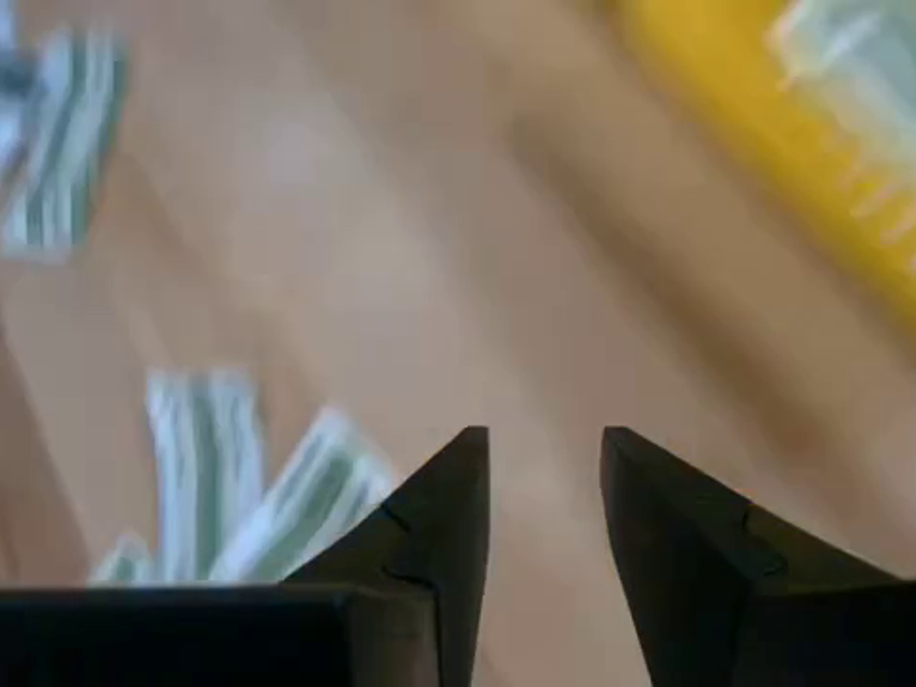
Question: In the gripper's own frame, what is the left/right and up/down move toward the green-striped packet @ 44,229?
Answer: Left 7.0 in / up 0.6 in.

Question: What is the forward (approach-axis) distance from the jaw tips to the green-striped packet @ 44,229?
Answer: 5.2 in.

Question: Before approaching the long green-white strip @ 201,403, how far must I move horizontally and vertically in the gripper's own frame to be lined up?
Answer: Left 4.0 in / down 1.2 in.

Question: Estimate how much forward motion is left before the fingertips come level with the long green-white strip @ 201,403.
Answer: 3.1 in.

